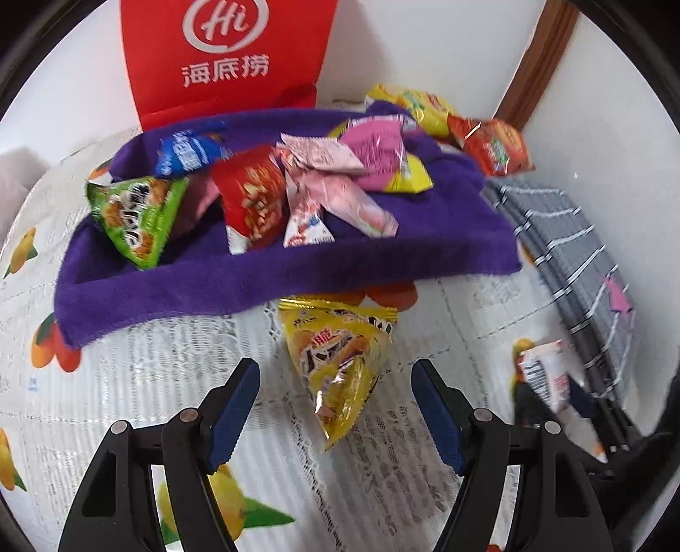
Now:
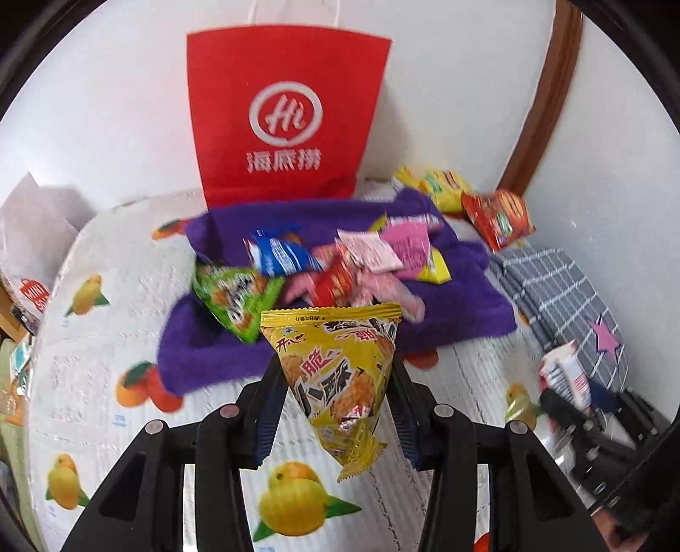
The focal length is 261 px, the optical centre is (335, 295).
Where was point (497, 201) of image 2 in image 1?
[492, 128]
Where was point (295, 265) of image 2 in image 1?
[200, 159]
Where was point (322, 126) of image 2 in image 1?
[269, 27]
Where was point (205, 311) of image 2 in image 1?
[105, 239]
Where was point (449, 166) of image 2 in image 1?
[435, 92]
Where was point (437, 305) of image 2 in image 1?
[416, 226]
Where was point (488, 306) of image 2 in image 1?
[482, 229]
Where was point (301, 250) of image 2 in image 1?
[215, 146]
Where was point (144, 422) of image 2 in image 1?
[50, 384]
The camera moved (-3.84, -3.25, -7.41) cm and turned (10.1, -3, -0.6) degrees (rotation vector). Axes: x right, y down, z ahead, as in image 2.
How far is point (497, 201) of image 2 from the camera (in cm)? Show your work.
Match in image 1: (492, 128)
Lens distortion: too large to triangulate
Depth by eye ≈ 38.7 cm
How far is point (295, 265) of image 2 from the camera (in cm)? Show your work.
Match in image 1: (200, 159)
Lens distortion: too large to triangulate
Depth by eye ≈ 21.3 cm
